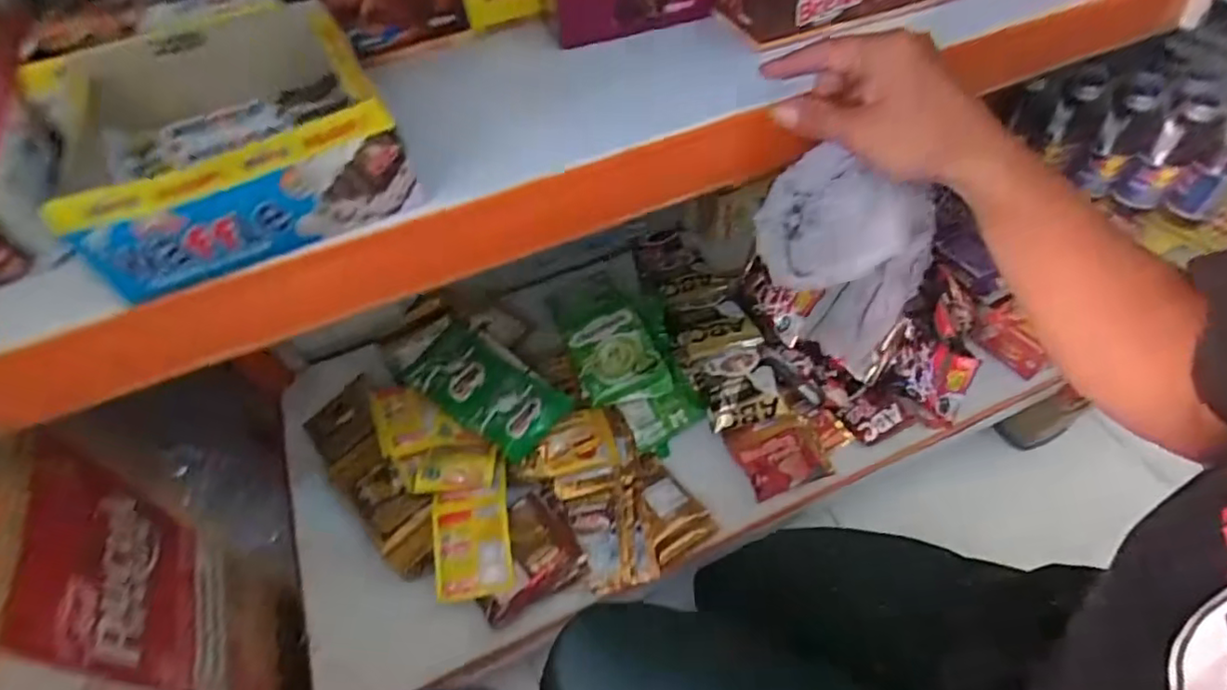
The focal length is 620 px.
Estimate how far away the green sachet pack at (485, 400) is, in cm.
70.8
